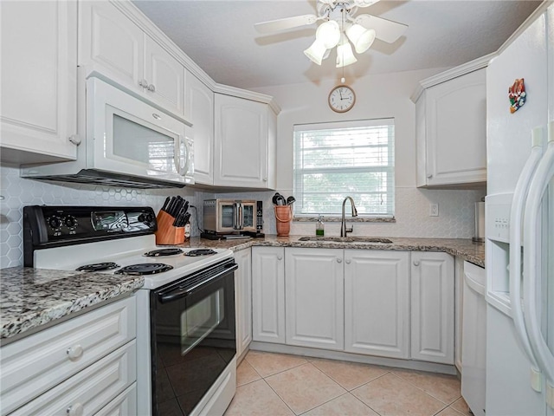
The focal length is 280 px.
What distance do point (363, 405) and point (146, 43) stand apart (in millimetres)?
2411

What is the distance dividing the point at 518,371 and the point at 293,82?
2.67 m

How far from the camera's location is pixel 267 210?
2.89m

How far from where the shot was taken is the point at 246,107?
8.20 feet

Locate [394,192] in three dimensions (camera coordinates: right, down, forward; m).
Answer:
(1.08, -0.14, 2.63)

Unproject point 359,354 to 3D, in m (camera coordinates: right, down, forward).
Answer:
(0.62, 1.09, 2.12)

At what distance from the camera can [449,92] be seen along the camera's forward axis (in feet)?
6.75

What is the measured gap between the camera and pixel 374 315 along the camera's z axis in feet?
6.73

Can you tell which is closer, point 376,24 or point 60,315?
point 60,315

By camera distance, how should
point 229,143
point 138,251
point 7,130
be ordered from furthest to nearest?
point 229,143 > point 138,251 > point 7,130

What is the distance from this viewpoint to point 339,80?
107 inches

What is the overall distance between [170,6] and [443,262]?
239 cm

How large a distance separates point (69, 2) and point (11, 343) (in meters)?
1.25

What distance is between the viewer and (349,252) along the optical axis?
2.09 metres

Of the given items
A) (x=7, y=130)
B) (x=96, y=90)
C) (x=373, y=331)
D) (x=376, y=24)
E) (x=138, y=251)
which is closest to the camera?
(x=7, y=130)

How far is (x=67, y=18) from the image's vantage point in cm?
112

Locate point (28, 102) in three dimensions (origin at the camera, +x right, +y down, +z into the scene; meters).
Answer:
(-0.86, -0.36, 0.98)

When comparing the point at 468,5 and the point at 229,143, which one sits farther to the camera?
the point at 229,143

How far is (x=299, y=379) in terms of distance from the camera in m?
1.94

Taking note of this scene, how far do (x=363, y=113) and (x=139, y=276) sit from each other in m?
2.40

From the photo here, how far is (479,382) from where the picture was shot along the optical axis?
1.40 metres

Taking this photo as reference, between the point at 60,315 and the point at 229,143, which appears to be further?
the point at 229,143

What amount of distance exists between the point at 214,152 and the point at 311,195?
104 cm
